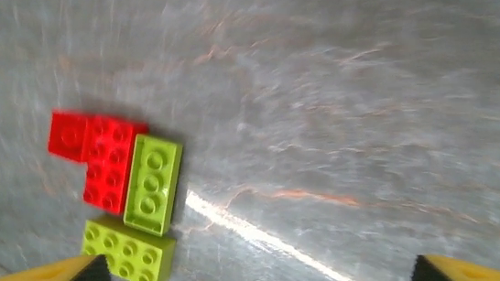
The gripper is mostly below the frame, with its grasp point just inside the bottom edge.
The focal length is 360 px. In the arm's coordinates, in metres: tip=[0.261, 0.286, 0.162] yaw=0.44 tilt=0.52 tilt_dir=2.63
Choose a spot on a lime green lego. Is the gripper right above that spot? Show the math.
Lime green lego: at (140, 256)
Going straight down, the gripper lands at: (329, 184)
Offset right in the image: about -0.125 m
Offset up in the image: about -0.053 m
Image right, in the arm's axes = (cos(yaw), sin(yaw)) = (cos(0.44), sin(0.44)) = (0.905, 0.426)
Image up, in the arm's axes = (-sin(yaw), cos(yaw)) = (-0.426, 0.905)
Move = offset right * image right + offset up * image up = -0.125 * (0.905, 0.426) + (-0.053) * (-0.426, 0.905) = (-0.091, -0.101) m
Target = tip + move = (0.261, 0.286) + (-0.091, -0.101) = (0.170, 0.185) m
Length of the move = sqrt((-0.091)^2 + (-0.101)^2) = 0.136 m
Lined up (within 0.02 m)? 0.136 >= 0.02, so no
